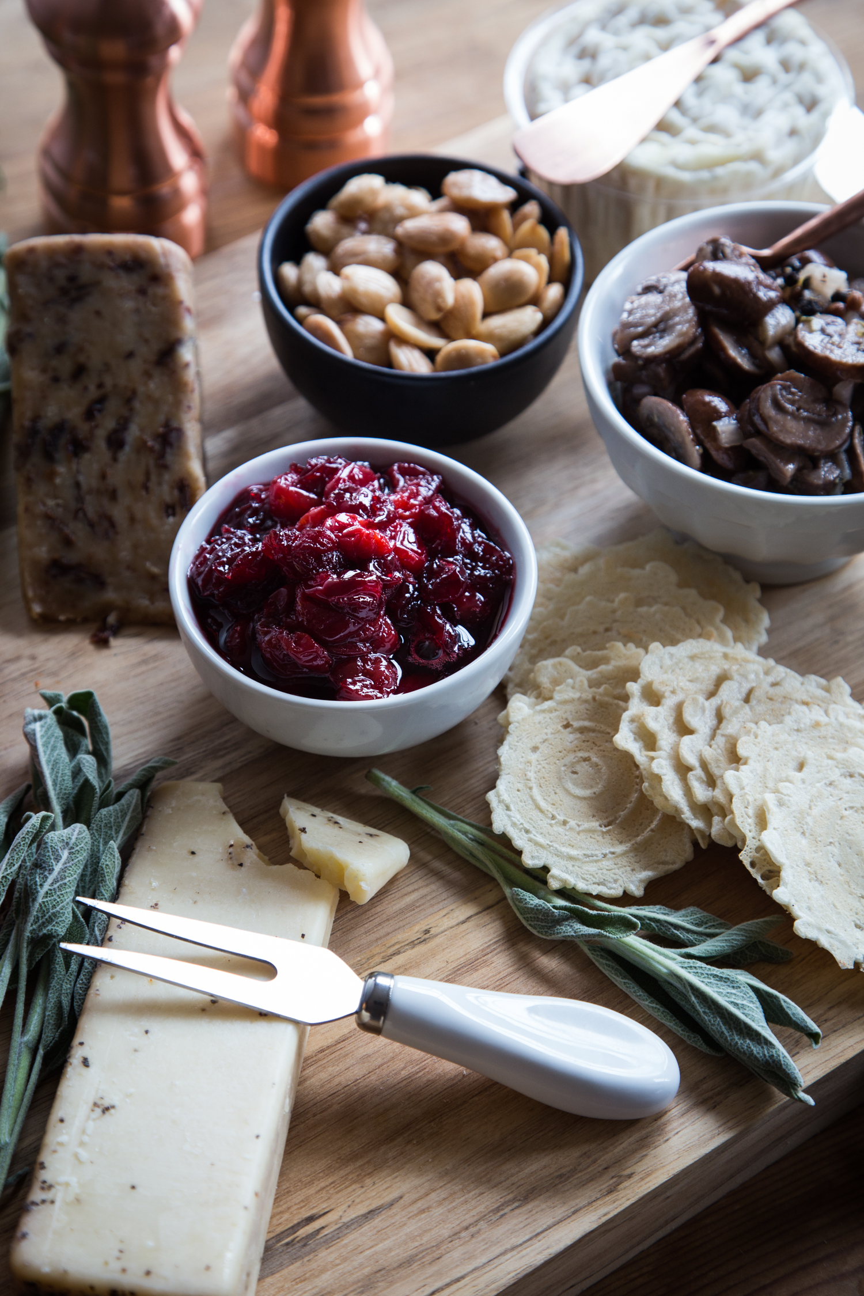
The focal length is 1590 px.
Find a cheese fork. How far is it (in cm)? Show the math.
Position in the image: (429, 1015)
Edge pixels: (61, 947), (678, 1082)
Apparent size = √((678 − 61)² + (1082 − 947)²) = 632 px
Physical size ≈ 14.5 cm
Distance from the camera = focal length × physical size ÷ apparent size = 1590 × 14.5 ÷ 632 = 36.5 cm
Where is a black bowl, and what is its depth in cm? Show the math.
Position in the image: (398, 389)
Edge pixels: (268, 223), (519, 412)
Apparent size = √((519 − 268)² + (412 − 223)²) = 314 px
Physical size ≈ 9.4 cm
Distance from the camera = focal length × physical size ÷ apparent size = 1590 × 9.4 ÷ 314 = 47.6 cm
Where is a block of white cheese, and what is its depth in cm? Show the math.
Position in the image: (342, 849)
Edge pixels: (279, 811), (393, 875)
Apparent size = √((393 − 279)² + (875 − 811)²) = 131 px
Physical size ≈ 3.3 cm
Distance from the camera = focal length × physical size ÷ apparent size = 1590 × 3.3 ÷ 131 = 40.1 cm
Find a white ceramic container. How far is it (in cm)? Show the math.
Position in the image: (383, 712)
Edge pixels: (184, 647), (534, 590)
Apparent size = √((534 − 184)² + (647 − 590)²) = 355 px
Physical size ≈ 9.1 cm
Distance from the camera = focal length × physical size ÷ apparent size = 1590 × 9.1 ÷ 355 = 40.8 cm
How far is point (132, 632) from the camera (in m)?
0.464
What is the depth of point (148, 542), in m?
0.464
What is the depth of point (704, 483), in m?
0.431
